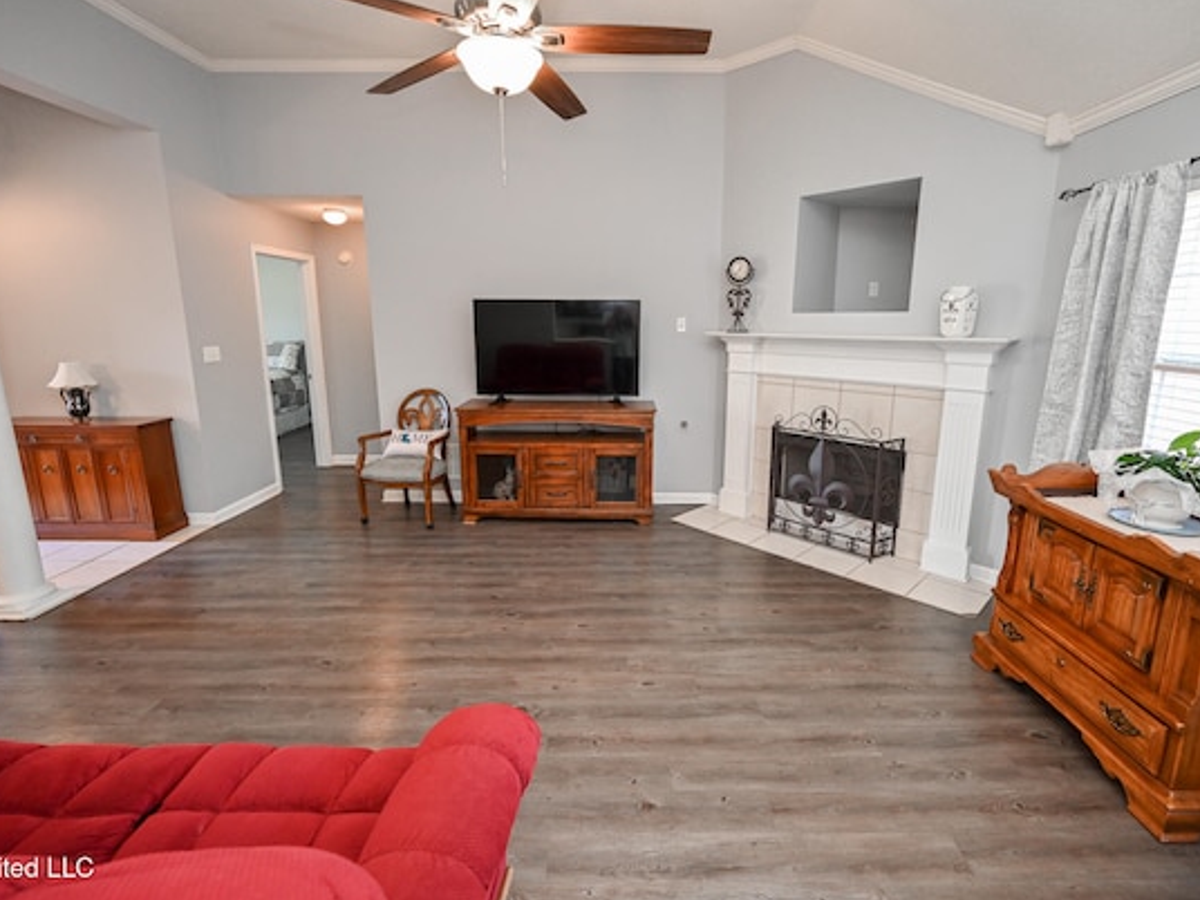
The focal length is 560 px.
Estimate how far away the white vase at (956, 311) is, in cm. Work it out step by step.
Edges: (958, 285), (958, 338)
Real span ~ 28.1 cm
Span in pixels = 338 - 285 = 53 px
Distance from the camera = focal length * real span / span in pixels = 560 * 28.1 / 53 = 296.9 cm
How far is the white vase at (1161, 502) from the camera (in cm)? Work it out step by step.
Edges: (1125, 498), (1189, 498)
Real span ~ 20.0 cm
Span in pixels = 1189 - 1125 = 64 px
Distance from the camera = focal length * real span / span in pixels = 560 * 20.0 / 64 = 175.0 cm
